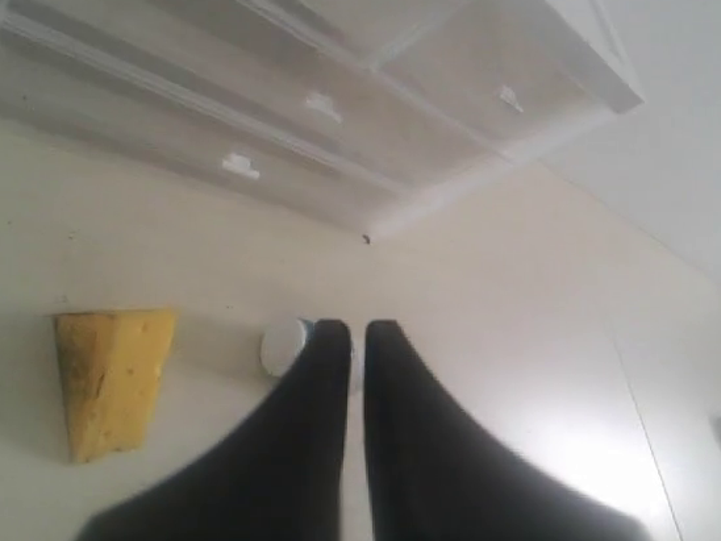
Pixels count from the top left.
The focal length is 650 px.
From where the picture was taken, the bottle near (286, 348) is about 40.6 cm away.
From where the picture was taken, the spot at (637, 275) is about 110.0 cm away.
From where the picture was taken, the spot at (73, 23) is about 29.9 cm away.
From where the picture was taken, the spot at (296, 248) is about 48.2 cm away.
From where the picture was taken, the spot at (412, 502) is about 6.3 cm away.
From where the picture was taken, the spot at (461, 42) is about 34.8 cm away.
